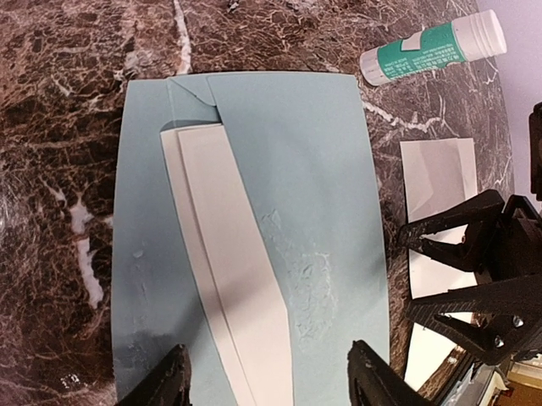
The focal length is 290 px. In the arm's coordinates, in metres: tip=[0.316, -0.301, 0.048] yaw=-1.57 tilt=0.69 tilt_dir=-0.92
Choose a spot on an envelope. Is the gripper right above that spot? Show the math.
Envelope: at (296, 127)
Spot straight below the gripper: (231, 327)
Offset right in the image ~ 0.036 m
Offset up in the image ~ 0.089 m
Image right, in the arm's axes = (cos(yaw), sin(yaw)) = (cos(-1.57), sin(-1.57)) = (0.001, -1.000)
Image up, in the arm's axes = (-sin(yaw), cos(yaw)) = (1.000, 0.001)
Move = offset right * image right + offset up * image up = 0.036 * (0.001, -1.000) + 0.089 * (1.000, 0.001) = (0.089, -0.036) m
Target = tip + move = (0.316, -0.301) + (0.089, -0.036) = (0.405, -0.337) m
Distance to move = sqrt(0.089**2 + (-0.036)**2) = 0.096 m
Lined up (within 0.02 m)? 0.096 >= 0.02, so no
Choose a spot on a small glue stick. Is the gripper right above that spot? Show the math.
Small glue stick: at (472, 37)
Spot straight below the gripper: (231, 327)
Offset right in the image ~ 0.087 m
Offset up in the image ~ 0.131 m
Image right, in the arm's axes = (cos(yaw), sin(yaw)) = (cos(-1.57), sin(-1.57)) = (0.001, -1.000)
Image up, in the arm's axes = (-sin(yaw), cos(yaw)) = (1.000, 0.001)
Move = offset right * image right + offset up * image up = 0.087 * (0.001, -1.000) + 0.131 * (1.000, 0.001) = (0.131, -0.087) m
Target = tip + move = (0.316, -0.301) + (0.131, -0.087) = (0.447, -0.388) m
Distance to move = sqrt(0.131**2 + (-0.087)**2) = 0.157 m
Lined up (within 0.02 m)? 0.157 >= 0.02, so no
